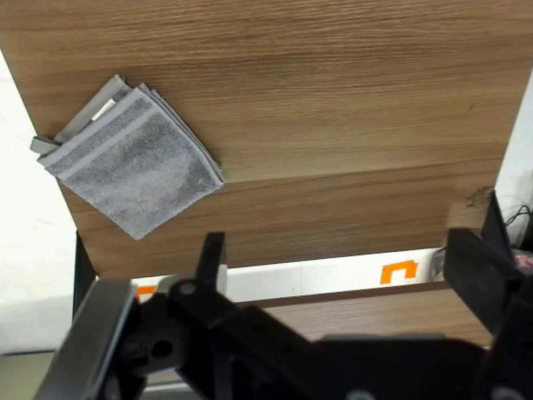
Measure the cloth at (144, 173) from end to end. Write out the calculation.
Physical span ≈ 17.0 cm
Opposite edges: (81, 111), (181, 210)
Span in pixels = sqrt((181 - 81)^2 + (210 - 111)^2) = 141 px
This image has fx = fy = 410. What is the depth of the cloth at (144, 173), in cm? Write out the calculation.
Distance from the camera = focal length * physical span / span in pixels = 410 * 17.0 / 141 = 49.4 cm
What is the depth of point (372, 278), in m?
1.672
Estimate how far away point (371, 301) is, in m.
0.730
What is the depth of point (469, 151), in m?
0.577
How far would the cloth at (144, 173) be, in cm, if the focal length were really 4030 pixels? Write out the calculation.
Distance from the camera = focal length * physical span / span in pixels = 4030 * 17.0 / 141 = 485.9 cm
